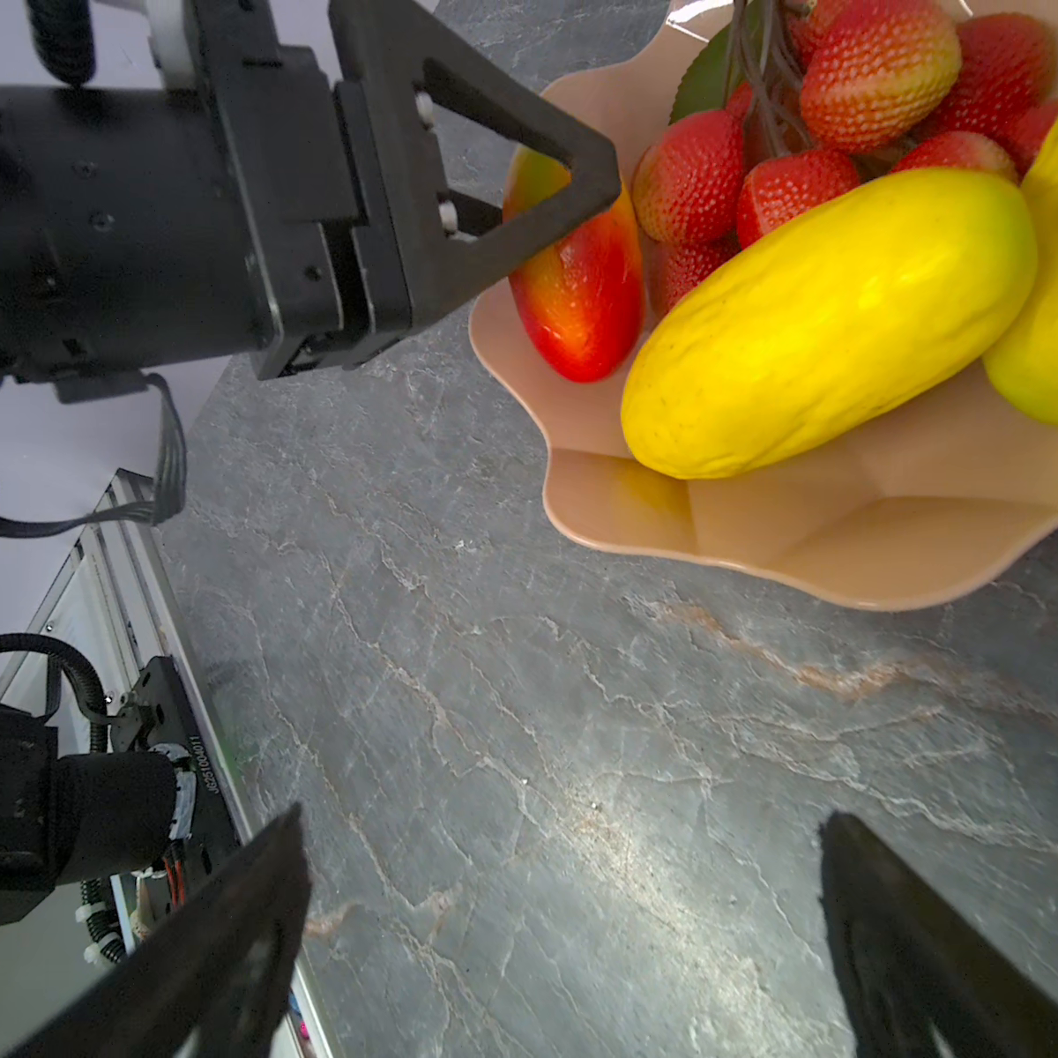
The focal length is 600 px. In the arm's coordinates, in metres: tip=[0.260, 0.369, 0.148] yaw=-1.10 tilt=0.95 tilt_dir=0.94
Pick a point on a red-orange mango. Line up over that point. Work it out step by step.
Red-orange mango: pixel (577, 284)
Going straight down, the gripper lands at: (767, 787)
Gap right in the picture ≈ -0.026 m
Gap up in the picture ≈ 0.154 m
Picture right, in the arm's axes = (cos(yaw), sin(yaw)) = (cos(-1.10), sin(-1.10)) = (0.454, -0.891)
Picture up, in the arm's axes = (-sin(yaw), cos(yaw)) = (0.891, 0.454)
Move = gap right * picture right + gap up * picture up = -0.026 * (0.454, -0.891) + 0.154 * (0.891, 0.454) = (0.125, 0.093) m
Target = tip + move = (0.260, 0.369) + (0.125, 0.093) = (0.385, 0.462) m
Length of the move = sqrt(0.125^2 + 0.093^2) = 0.156 m
Lined up already (within 0.02 m)? 0.156 >= 0.02, so no
